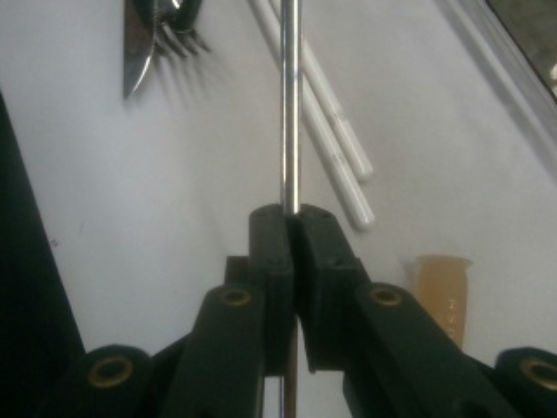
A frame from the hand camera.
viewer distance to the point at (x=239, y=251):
0.159 metres
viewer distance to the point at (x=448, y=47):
0.201 metres
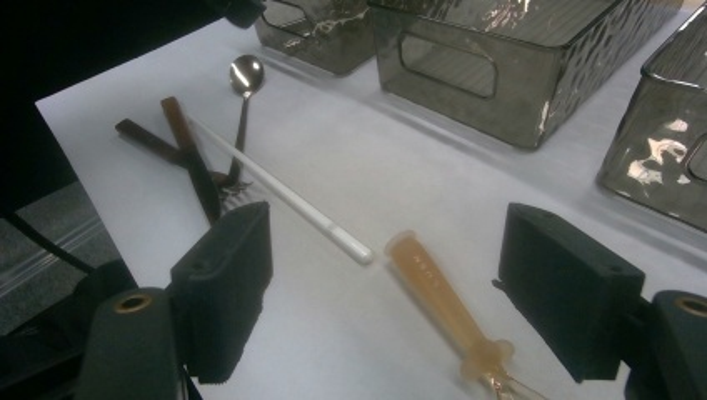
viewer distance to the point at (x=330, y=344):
0.186 metres
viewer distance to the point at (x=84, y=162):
0.330 metres
